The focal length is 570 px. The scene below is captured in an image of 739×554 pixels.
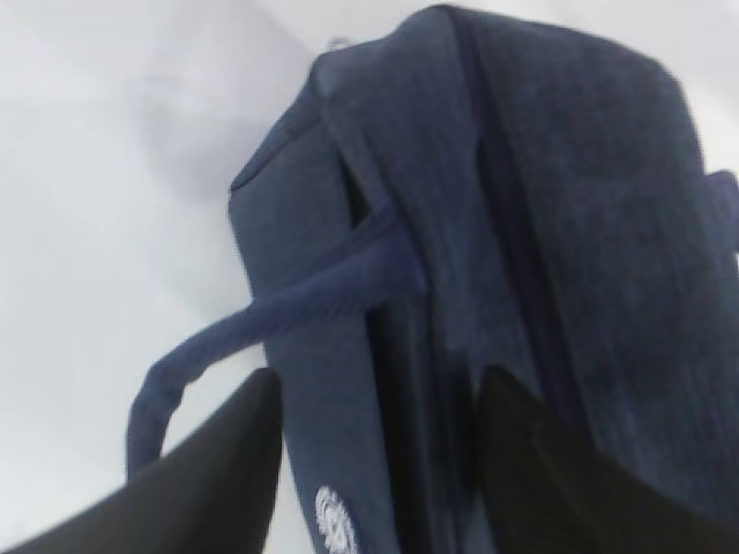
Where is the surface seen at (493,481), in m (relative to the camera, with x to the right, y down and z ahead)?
(0.023, 0.042, 0.107)

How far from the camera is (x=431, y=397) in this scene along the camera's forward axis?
0.115 metres

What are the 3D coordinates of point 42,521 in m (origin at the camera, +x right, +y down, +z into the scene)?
(-0.156, 0.125, 0.272)

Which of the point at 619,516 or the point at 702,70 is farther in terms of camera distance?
the point at 702,70

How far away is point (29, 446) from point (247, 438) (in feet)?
0.769

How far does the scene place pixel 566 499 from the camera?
0.073m

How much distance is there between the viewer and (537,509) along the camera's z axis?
0.276 ft

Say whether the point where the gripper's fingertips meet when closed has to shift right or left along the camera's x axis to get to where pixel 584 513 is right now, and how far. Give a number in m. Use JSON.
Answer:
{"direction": "right", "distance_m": 0.024}

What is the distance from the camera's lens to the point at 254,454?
0.096 metres

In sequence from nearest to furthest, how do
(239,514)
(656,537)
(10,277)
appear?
(656,537)
(239,514)
(10,277)

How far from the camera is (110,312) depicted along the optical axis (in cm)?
27.3

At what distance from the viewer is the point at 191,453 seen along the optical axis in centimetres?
8.4

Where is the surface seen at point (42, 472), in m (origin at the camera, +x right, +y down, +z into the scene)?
(-0.155, 0.102, 0.272)

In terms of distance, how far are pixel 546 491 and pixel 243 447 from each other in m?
0.046

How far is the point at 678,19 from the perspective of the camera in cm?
33.8

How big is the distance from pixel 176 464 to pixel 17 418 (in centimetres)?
23.7

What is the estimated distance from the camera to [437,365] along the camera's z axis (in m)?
0.115

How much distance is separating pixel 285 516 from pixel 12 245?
19.4cm

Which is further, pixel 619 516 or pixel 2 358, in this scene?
pixel 2 358

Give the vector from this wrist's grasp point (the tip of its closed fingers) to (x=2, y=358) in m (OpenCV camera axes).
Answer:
(-0.171, 0.014, 0.144)

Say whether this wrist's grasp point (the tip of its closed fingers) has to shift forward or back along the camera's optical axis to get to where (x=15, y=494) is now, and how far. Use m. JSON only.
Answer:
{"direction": "forward", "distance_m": 0.150}

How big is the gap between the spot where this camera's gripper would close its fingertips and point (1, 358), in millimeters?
224

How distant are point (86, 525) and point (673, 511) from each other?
70mm

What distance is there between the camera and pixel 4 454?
268mm

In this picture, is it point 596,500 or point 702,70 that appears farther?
point 702,70

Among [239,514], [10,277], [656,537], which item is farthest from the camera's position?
[10,277]

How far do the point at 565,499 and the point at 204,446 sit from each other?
0.052 metres
